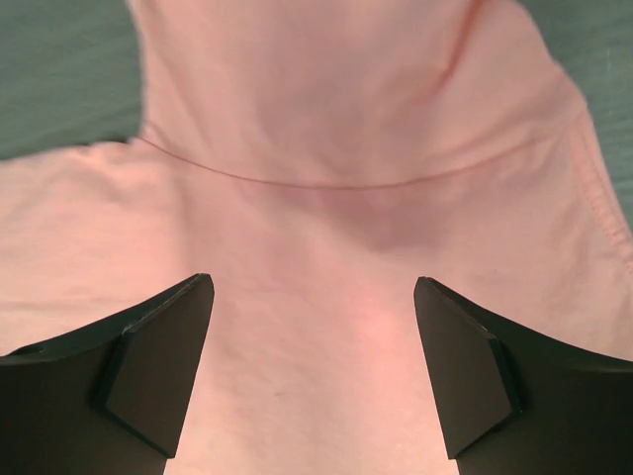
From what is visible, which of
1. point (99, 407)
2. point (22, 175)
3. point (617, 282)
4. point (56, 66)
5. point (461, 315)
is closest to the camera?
point (99, 407)

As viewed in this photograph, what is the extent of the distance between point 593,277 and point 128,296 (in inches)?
10.78

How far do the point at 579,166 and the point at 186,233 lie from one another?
0.210 metres

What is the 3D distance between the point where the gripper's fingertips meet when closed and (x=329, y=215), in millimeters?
69

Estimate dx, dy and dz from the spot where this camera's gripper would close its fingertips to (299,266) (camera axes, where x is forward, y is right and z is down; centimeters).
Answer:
(7.4, -0.8, -0.1)

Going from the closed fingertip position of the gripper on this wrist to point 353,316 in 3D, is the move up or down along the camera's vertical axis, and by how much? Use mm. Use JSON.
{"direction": "down", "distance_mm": 28}

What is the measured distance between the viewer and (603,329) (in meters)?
0.196

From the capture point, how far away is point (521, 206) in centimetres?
18.7

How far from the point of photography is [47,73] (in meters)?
0.224

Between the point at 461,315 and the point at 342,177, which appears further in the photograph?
the point at 342,177

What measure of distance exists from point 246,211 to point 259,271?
3.7 centimetres

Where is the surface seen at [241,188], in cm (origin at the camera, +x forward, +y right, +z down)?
(21.7, -4.3, -2.7)

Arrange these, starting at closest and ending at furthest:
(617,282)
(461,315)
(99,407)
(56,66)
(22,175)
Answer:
(99,407) < (461,315) < (617,282) < (56,66) < (22,175)

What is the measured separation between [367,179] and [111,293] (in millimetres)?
190

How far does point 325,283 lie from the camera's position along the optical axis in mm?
223

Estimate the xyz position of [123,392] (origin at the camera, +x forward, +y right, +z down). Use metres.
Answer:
(0.083, -0.042, 0.034)

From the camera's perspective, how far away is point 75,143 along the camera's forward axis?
0.234m

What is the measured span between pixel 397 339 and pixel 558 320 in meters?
0.084

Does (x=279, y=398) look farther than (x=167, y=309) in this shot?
Yes

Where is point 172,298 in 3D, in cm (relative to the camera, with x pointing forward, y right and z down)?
(11.3, -4.3, 1.8)

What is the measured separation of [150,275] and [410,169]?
175 mm

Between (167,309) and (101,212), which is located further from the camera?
(101,212)

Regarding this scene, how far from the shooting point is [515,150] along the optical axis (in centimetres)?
18.1

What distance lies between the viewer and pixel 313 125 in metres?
0.198

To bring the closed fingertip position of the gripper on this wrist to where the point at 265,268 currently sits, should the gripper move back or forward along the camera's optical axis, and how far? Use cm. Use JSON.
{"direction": "forward", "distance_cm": 8.0}

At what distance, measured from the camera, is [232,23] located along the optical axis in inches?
7.56

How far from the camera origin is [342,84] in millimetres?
189
